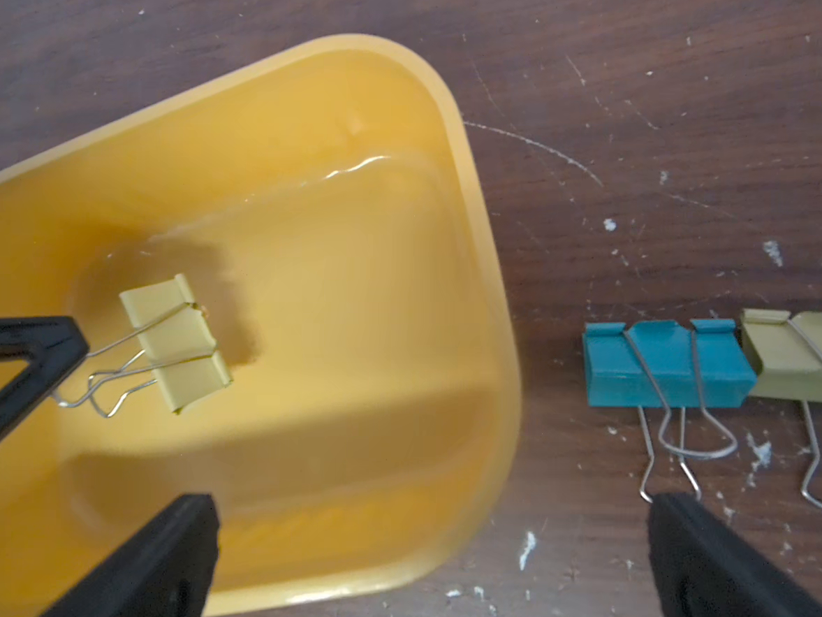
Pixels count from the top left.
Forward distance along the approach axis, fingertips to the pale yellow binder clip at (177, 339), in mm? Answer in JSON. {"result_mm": 115}
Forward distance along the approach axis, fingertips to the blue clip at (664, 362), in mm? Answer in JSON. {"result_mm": 72}
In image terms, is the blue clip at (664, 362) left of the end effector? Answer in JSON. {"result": false}
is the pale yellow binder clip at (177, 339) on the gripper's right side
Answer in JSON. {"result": false}
